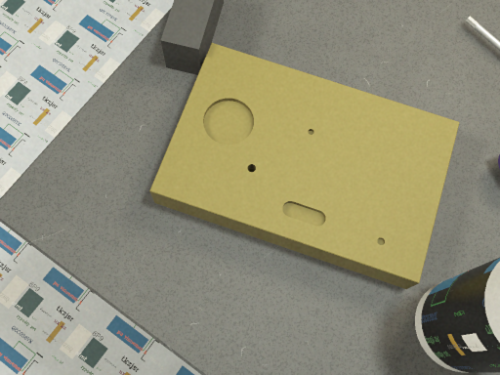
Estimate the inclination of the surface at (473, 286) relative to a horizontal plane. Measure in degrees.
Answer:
approximately 90 degrees
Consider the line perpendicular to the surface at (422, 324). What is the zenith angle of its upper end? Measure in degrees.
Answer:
approximately 90 degrees
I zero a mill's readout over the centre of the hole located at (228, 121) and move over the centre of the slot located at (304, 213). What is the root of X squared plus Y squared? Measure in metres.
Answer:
approximately 0.090 metres
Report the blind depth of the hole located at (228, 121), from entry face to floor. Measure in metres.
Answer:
approximately 0.005 metres
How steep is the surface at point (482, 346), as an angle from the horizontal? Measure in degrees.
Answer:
approximately 90 degrees
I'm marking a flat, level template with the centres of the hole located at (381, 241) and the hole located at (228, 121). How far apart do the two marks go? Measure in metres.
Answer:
approximately 0.142 metres
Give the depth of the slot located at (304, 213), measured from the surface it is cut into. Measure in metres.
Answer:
approximately 0.005 metres
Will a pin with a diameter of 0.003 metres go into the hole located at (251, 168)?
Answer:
yes
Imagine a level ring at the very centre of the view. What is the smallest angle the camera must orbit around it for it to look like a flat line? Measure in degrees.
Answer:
approximately 72 degrees
